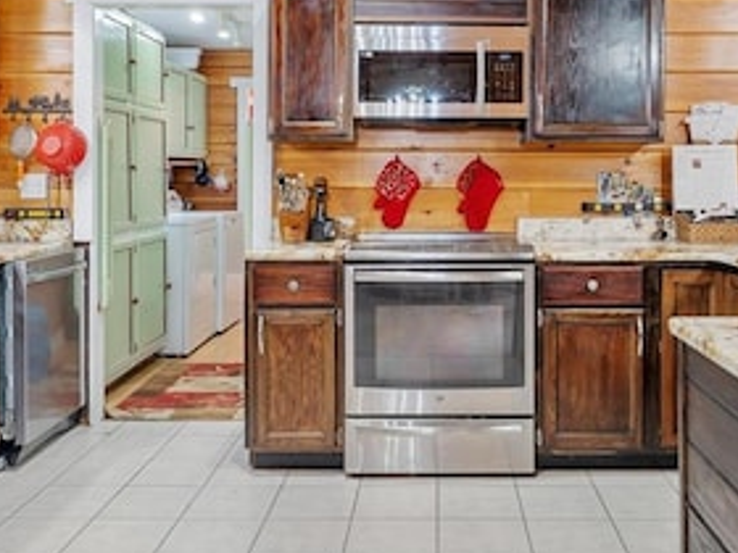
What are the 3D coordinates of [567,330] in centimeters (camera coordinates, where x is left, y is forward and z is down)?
(-81, 353, 21)

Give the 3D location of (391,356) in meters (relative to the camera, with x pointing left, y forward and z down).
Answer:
(-0.10, 3.57, 0.32)

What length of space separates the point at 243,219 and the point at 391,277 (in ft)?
12.0

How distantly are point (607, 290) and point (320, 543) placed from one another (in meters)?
1.48

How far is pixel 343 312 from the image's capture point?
11.7 ft

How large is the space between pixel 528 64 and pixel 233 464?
2.13 meters

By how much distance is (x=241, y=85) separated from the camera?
7.43 m

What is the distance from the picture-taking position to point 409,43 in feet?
12.5

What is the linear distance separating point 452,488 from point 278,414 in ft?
2.49

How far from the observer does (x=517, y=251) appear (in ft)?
11.6

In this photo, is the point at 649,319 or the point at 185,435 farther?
the point at 185,435

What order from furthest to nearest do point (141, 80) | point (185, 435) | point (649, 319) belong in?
point (141, 80) > point (185, 435) > point (649, 319)

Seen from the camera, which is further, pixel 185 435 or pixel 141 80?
pixel 141 80

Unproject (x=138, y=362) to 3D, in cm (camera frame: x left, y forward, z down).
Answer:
(134, 532, 49)

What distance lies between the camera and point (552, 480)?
11.6ft

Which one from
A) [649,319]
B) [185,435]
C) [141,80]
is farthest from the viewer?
[141,80]

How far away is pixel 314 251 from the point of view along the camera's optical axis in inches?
143

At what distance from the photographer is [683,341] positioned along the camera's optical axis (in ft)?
5.73

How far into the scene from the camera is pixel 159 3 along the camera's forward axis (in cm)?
411

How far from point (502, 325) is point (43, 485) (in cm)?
189

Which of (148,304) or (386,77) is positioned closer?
(386,77)

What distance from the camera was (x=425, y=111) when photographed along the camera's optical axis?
3831mm

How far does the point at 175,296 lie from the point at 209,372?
685 millimetres
